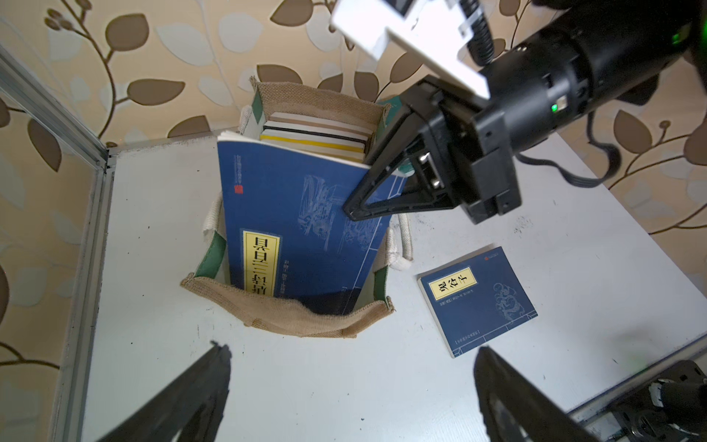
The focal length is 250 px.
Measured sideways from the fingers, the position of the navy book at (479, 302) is 233 mm to the right.
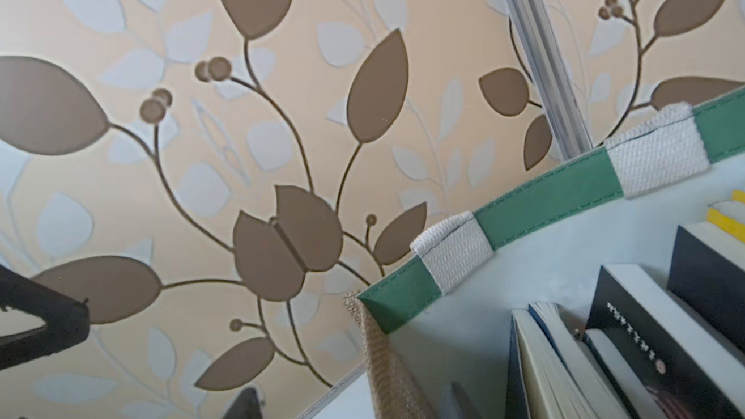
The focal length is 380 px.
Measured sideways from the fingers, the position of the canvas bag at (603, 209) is 138 mm to the right.
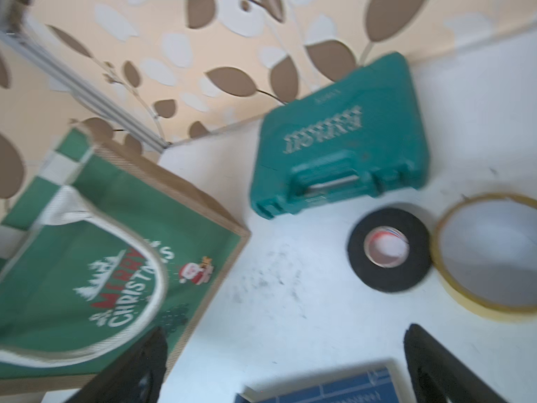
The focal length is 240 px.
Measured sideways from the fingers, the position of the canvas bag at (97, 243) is 201 mm to the left.
